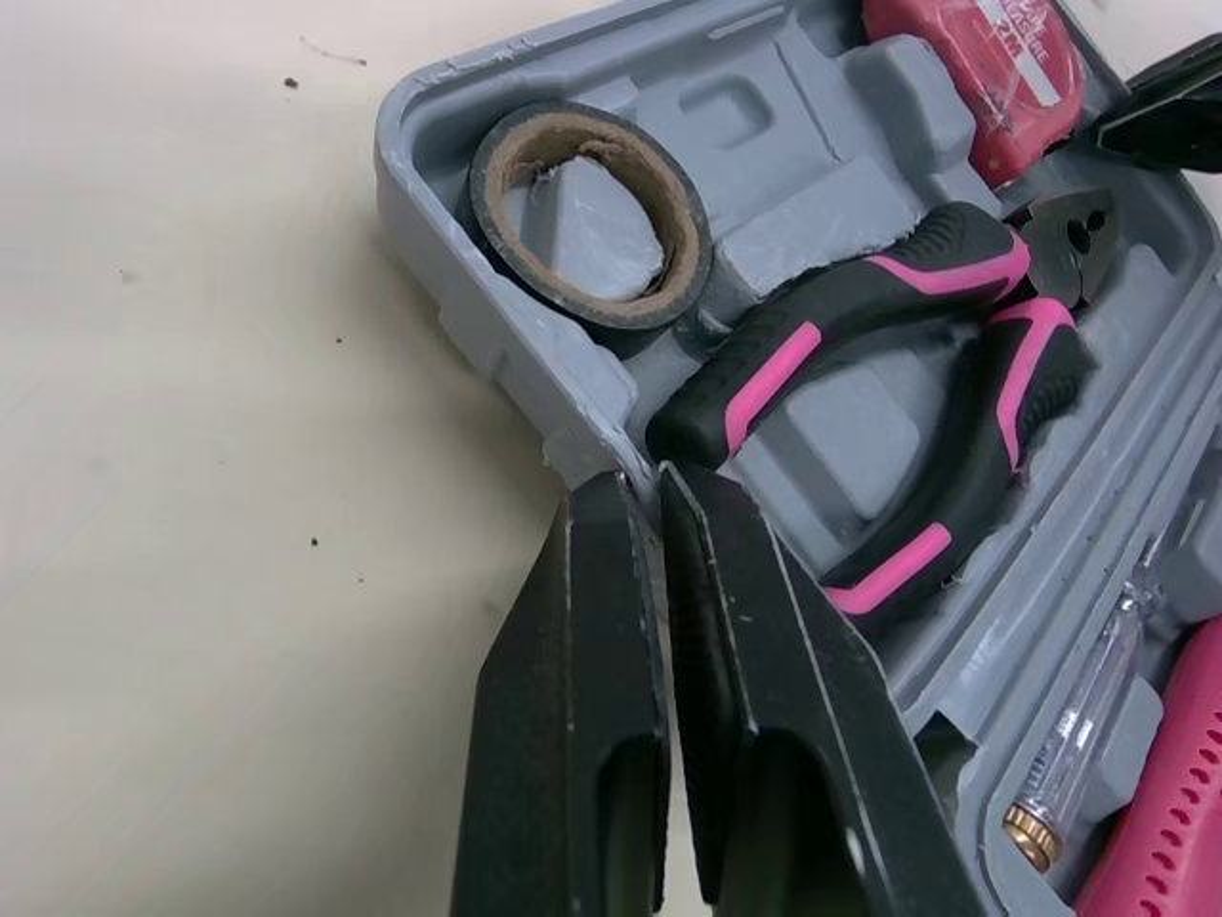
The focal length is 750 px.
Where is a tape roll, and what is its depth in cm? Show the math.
Location: (545, 134)
Edge pixels: (500, 122), (686, 308)
Apparent span = √((686 − 500)² + (308 − 122)²) = 263 px
Physical span ≈ 4.0 cm
Distance = focal length × physical span ÷ apparent span = 750 × 4.0 ÷ 263 = 11.4 cm
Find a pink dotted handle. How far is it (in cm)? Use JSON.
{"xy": [1159, 868], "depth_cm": 11.9}
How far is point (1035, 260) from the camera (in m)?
0.16
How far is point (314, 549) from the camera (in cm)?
10.3
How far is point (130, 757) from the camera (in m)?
0.09
